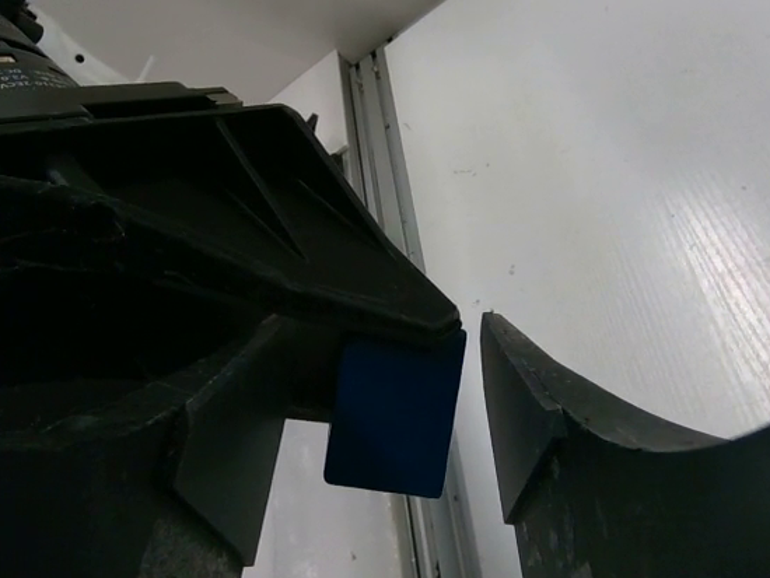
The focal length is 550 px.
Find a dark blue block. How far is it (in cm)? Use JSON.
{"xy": [394, 412], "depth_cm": 13.1}
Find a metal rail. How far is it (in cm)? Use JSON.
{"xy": [382, 132], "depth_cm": 64.6}
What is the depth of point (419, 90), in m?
0.639
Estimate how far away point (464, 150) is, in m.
0.556
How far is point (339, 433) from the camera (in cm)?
13.0
